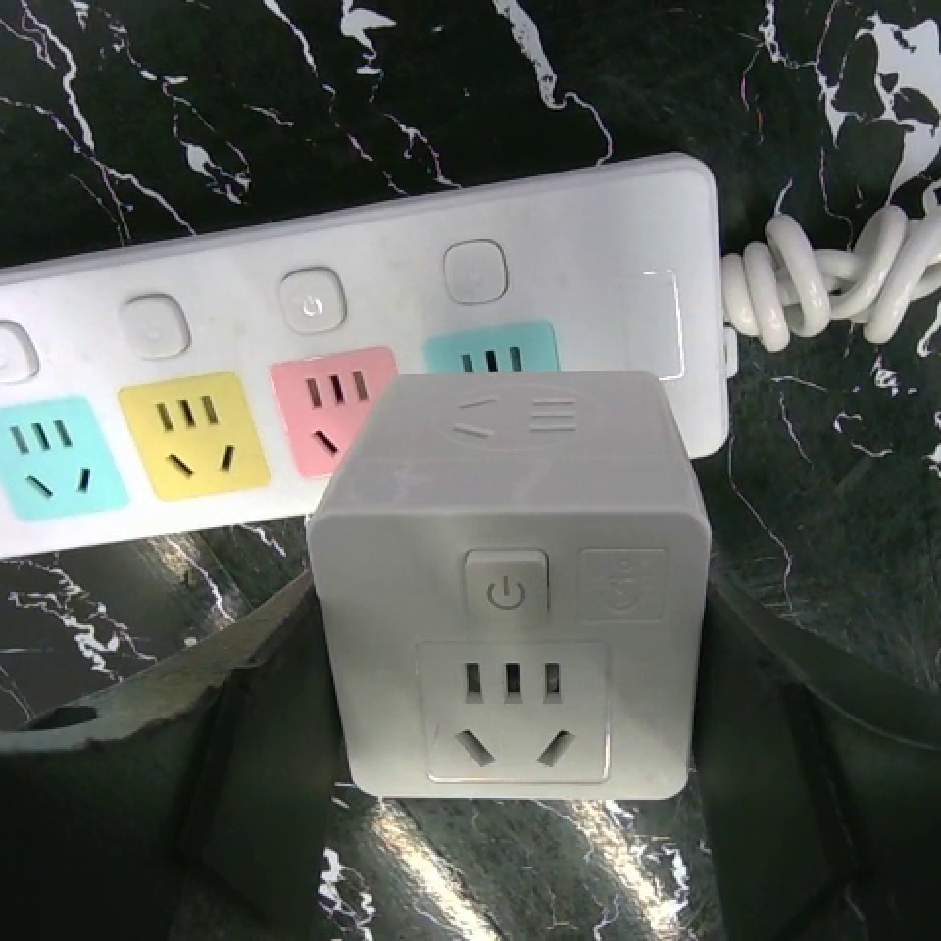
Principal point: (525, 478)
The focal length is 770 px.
Tell me the x, y and z of the white charger as seen from the camera, in millimeters, with x right, y forward, z up.
Answer: -2, 110, -7
From the gripper camera's point of view, where exactly is the white power strip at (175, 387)? Please answer with x, y, z in millimeters using the axes x right, y forward, z up.
Answer: -93, 202, 24
